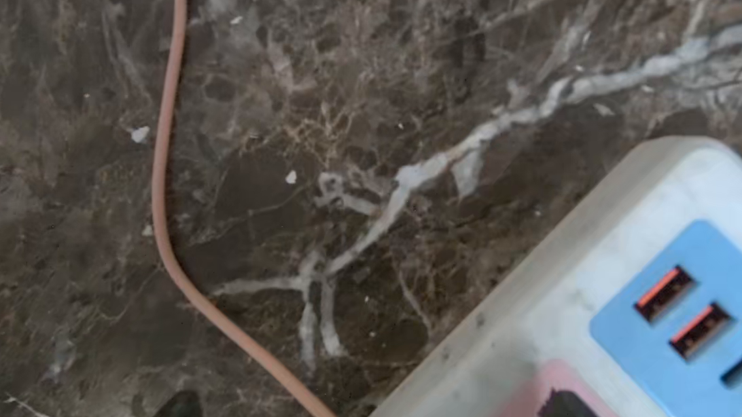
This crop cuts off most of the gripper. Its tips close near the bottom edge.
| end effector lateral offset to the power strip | Right: 68 millimetres |
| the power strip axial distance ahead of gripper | 12 millimetres |
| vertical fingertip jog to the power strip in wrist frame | Up: 17 millimetres |
